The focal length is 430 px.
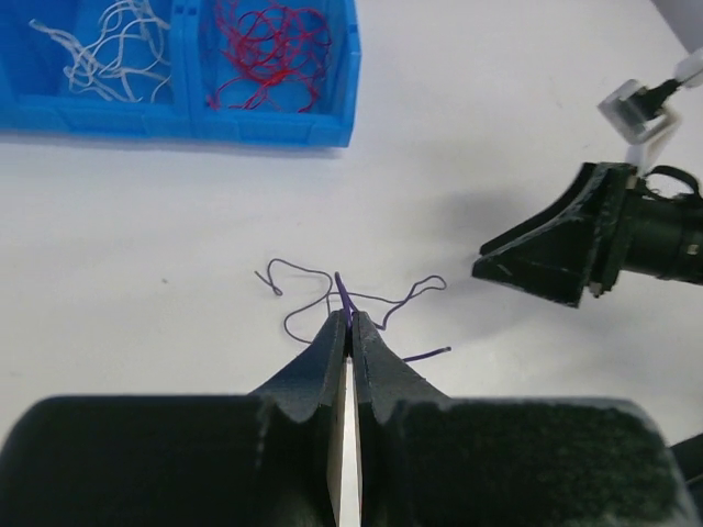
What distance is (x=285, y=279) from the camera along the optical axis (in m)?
0.402

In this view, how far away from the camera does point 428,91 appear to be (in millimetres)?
524

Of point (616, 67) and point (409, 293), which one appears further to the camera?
point (616, 67)

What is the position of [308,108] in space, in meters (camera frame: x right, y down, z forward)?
(-0.051, -0.180, 0.476)

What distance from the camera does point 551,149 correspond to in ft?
1.725

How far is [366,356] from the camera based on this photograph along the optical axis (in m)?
0.100

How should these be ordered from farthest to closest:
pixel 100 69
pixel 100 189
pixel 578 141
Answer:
pixel 578 141 → pixel 100 69 → pixel 100 189

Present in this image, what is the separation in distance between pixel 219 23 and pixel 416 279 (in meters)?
0.365

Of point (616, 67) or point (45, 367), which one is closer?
point (45, 367)

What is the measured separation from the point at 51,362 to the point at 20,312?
0.052 metres

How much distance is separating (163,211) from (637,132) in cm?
39.5

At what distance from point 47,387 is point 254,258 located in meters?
0.193

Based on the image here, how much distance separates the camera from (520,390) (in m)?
0.406

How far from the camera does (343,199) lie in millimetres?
445

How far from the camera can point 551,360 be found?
42.3 cm

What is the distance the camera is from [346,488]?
0.107 metres

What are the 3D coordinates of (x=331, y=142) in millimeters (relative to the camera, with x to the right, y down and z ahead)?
(-23, -130, 435)

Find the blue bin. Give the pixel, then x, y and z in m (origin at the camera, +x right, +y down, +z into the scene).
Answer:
[275, 123], at (-0.074, -0.138, 0.403)
